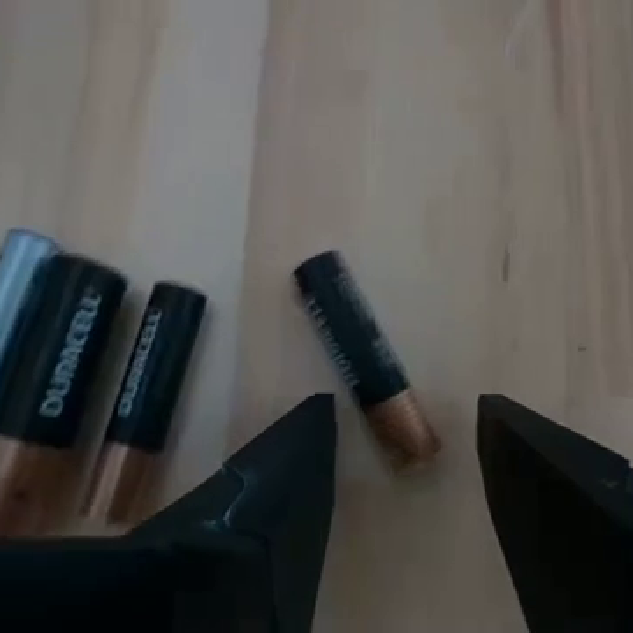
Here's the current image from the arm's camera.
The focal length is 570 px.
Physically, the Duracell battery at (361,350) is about 4.4 cm in length.
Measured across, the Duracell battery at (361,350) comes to 1.1 cm.
